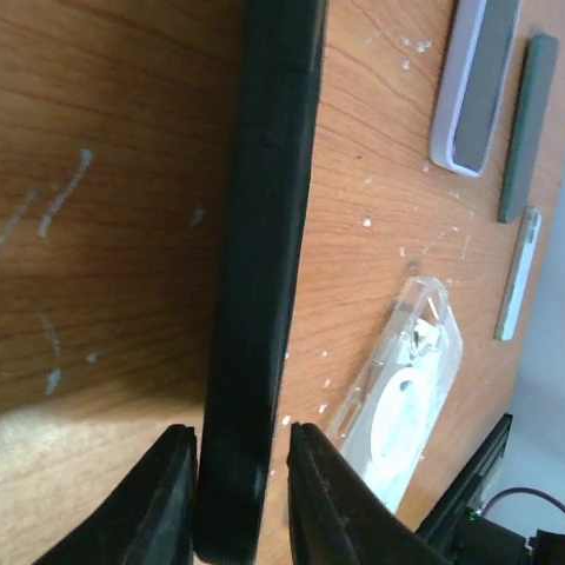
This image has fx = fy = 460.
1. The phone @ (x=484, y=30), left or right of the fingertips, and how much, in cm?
Right: 12 centimetres.
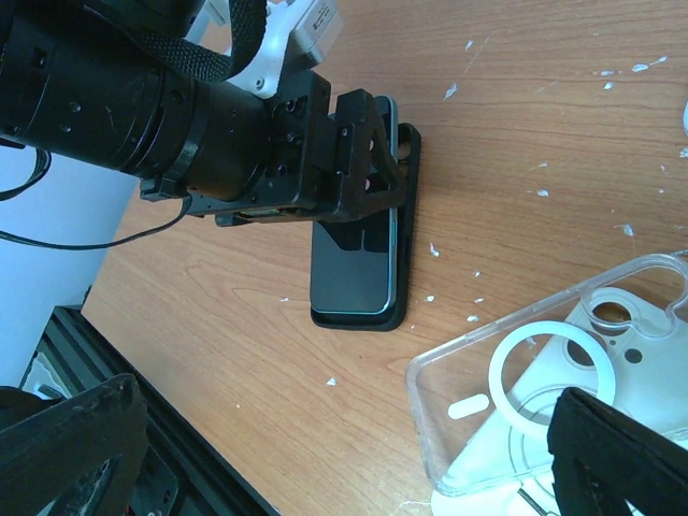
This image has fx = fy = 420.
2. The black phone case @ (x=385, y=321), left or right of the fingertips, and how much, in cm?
Right: 2 centimetres.
